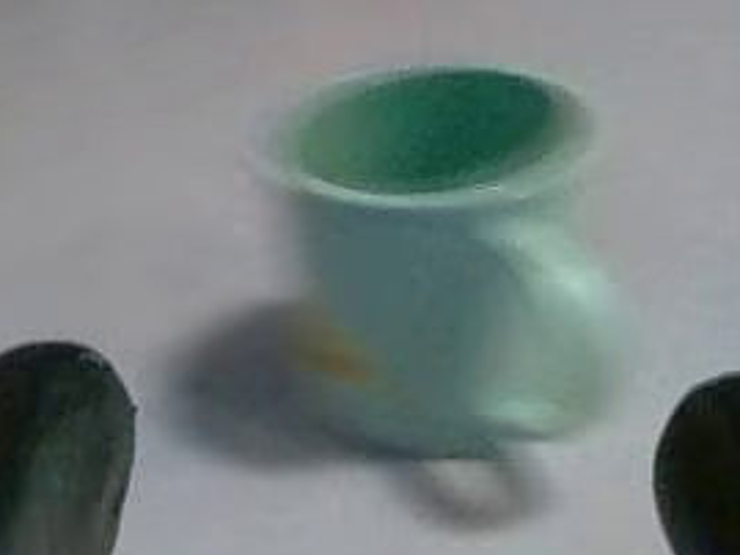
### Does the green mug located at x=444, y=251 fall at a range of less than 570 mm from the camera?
Yes.

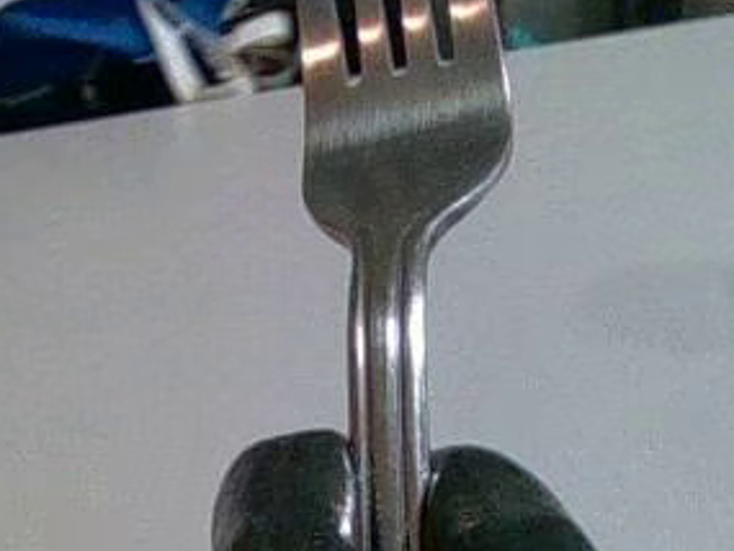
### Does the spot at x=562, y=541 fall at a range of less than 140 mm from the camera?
Yes.

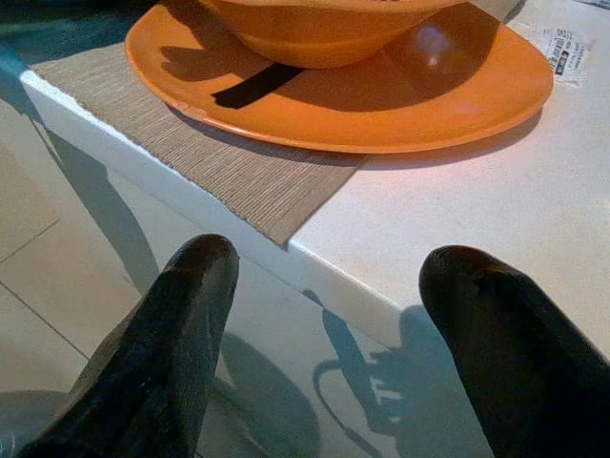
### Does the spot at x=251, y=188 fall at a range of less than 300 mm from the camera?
Yes.

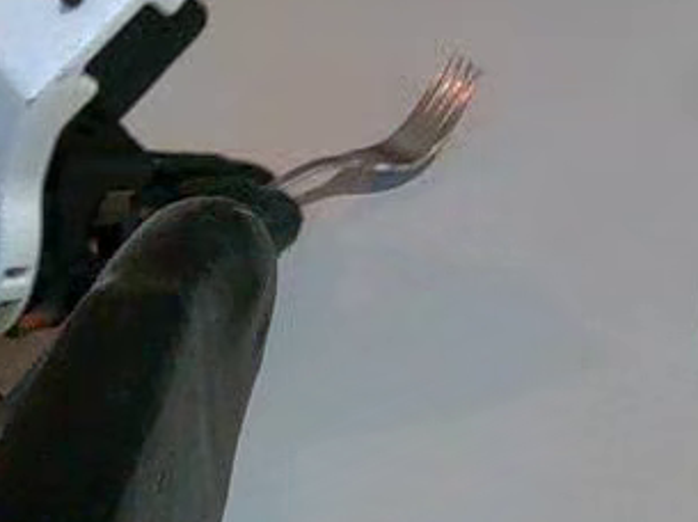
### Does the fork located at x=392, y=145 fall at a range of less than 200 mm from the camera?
No.

